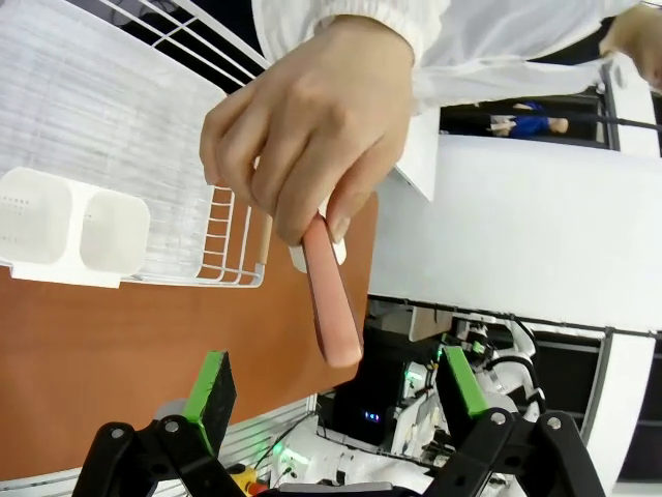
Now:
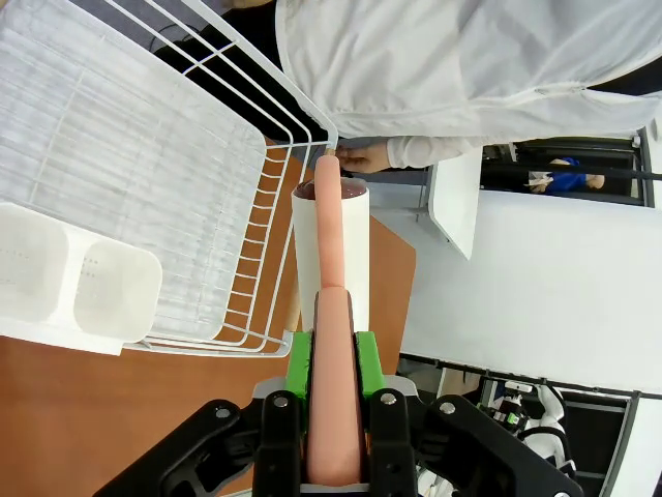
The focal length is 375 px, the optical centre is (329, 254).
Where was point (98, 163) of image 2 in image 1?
[83, 130]
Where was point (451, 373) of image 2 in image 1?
[422, 313]
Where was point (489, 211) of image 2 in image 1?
[451, 155]
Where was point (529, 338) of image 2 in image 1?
[493, 275]
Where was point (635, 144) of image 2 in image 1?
[600, 90]
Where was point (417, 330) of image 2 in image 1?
[384, 272]
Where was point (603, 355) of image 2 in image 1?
[567, 291]
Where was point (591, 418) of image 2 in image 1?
[565, 357]
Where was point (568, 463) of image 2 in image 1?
[536, 391]
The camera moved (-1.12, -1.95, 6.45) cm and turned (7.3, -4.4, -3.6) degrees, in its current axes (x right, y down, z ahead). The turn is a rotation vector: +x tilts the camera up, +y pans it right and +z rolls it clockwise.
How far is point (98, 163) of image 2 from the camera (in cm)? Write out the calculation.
In image 1: (83, 130)
Lens distortion: too large to triangulate
Depth by eye ≈ 34.4 cm
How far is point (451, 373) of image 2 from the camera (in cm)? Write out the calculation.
In image 1: (422, 313)
Lens distortion: too large to triangulate
Depth by eye ≈ 182.0 cm
